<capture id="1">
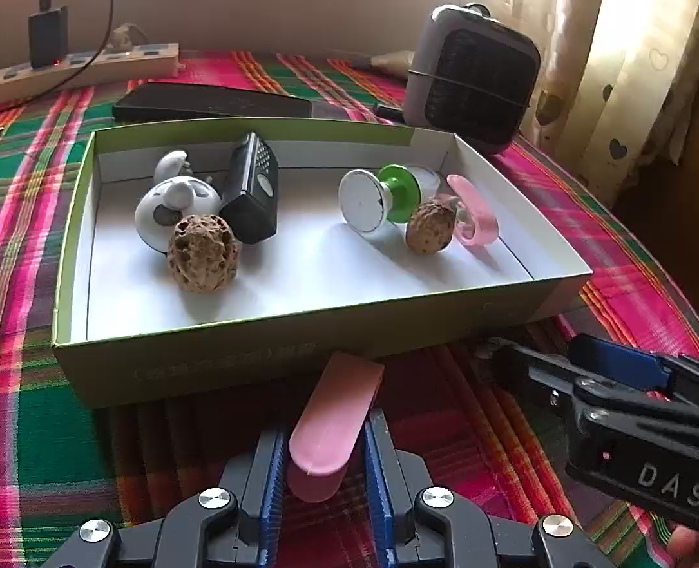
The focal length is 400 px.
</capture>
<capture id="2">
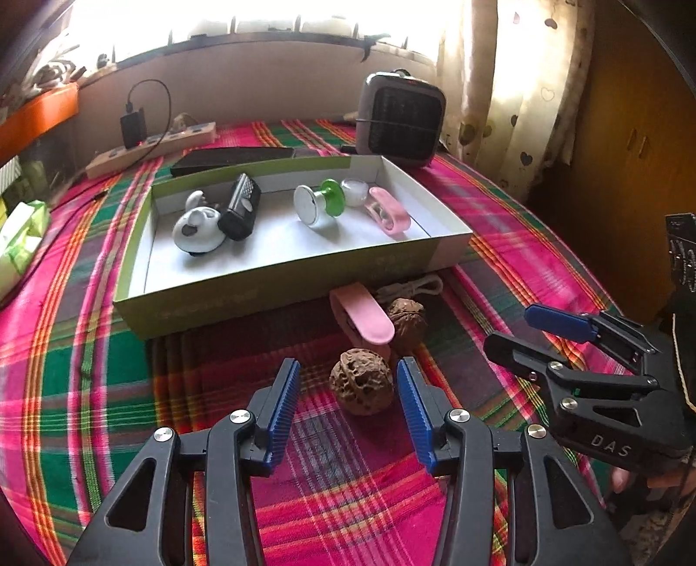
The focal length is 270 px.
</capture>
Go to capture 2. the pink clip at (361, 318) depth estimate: 14 cm.
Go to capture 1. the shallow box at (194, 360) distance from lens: 11 cm.
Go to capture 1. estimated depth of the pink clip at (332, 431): 11 cm.
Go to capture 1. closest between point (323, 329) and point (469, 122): Point (323, 329).
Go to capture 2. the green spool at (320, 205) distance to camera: 20 cm.
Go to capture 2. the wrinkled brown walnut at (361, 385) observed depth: 11 cm.
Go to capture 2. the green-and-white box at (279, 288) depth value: 14 cm.
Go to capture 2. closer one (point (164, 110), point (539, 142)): Point (164, 110).
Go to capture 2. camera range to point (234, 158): 28 cm.
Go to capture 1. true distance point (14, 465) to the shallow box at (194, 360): 8 cm.
